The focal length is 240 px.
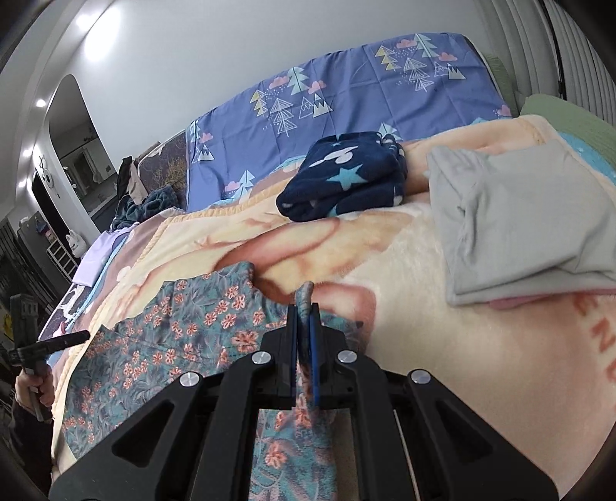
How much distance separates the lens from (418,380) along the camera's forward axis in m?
0.063

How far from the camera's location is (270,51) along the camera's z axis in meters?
0.843

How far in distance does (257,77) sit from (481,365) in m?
1.286

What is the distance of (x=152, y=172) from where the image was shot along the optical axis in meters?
1.162

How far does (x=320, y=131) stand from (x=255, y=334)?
0.852 meters

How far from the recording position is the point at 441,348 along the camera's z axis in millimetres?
136

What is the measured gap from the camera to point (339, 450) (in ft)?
0.351

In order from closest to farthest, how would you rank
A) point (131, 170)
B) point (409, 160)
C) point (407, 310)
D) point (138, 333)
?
point (407, 310) < point (138, 333) < point (409, 160) < point (131, 170)

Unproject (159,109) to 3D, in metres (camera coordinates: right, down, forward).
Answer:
(-0.937, -0.905, 1.108)

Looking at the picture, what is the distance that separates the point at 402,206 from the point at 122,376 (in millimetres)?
461

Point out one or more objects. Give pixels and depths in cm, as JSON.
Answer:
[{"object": "cream blanket", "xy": [404, 269], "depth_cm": 20.7}]

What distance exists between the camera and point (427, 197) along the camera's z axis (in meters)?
0.336

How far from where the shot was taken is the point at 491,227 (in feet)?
0.449

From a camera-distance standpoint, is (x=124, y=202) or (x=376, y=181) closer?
(x=376, y=181)

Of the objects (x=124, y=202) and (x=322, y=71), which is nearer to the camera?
(x=322, y=71)

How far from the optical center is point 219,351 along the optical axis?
0.701ft

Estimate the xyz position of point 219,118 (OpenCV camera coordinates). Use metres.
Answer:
(-0.421, -0.651, 0.980)

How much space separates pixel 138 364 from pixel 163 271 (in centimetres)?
22.2
